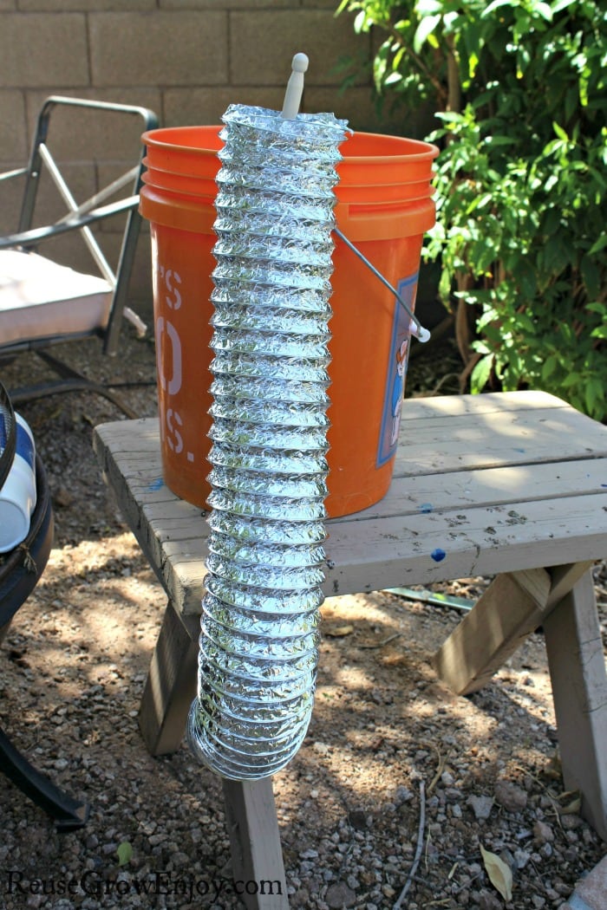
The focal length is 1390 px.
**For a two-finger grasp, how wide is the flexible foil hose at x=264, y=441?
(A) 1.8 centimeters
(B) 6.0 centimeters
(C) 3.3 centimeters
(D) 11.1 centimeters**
(D) 11.1 centimeters

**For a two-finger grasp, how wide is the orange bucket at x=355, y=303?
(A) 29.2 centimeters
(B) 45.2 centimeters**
(A) 29.2 centimeters

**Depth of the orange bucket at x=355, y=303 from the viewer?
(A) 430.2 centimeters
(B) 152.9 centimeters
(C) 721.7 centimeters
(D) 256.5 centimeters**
(B) 152.9 centimeters

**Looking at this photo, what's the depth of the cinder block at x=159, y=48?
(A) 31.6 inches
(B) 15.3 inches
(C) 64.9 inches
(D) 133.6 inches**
(D) 133.6 inches

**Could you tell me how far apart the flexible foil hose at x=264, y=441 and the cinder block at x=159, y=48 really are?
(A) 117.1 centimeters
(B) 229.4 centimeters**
(B) 229.4 centimeters

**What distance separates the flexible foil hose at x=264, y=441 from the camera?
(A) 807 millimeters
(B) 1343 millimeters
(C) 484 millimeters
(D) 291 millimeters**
(B) 1343 millimeters

